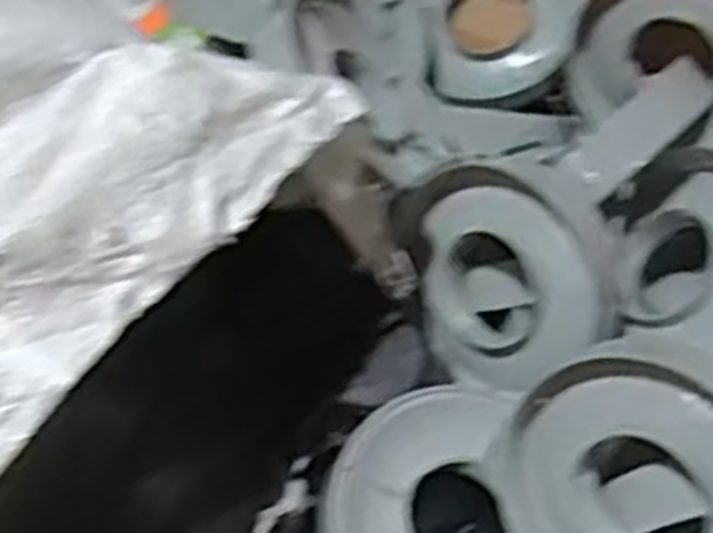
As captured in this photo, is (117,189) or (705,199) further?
(705,199)

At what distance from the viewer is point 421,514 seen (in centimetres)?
64.8

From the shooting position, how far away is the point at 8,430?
0.471 m

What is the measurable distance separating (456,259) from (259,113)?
0.695ft

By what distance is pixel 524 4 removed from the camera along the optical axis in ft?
2.995

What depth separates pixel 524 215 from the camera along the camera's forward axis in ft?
2.205

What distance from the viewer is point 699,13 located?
813mm

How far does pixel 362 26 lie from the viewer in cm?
84.9

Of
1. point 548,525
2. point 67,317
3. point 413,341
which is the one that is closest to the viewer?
point 67,317

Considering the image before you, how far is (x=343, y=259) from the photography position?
2.252ft

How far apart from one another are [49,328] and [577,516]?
0.301m

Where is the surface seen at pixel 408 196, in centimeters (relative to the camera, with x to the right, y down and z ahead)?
(3.4, -4.6, 73.1)

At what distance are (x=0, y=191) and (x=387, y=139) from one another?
306 mm

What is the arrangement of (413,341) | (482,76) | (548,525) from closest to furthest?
(548,525) < (413,341) < (482,76)

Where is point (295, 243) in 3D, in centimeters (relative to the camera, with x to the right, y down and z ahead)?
(-3.7, -1.4, 67.3)

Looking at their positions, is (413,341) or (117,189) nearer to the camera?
(117,189)

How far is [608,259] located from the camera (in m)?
0.671

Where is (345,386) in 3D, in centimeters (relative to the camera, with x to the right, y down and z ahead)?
(-0.7, 7.3, 67.9)

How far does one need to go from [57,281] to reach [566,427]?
0.923ft

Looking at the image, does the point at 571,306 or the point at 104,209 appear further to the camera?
the point at 571,306

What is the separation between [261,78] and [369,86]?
0.220 meters

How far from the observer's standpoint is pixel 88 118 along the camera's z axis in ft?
1.759

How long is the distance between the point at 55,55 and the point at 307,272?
7.47 inches
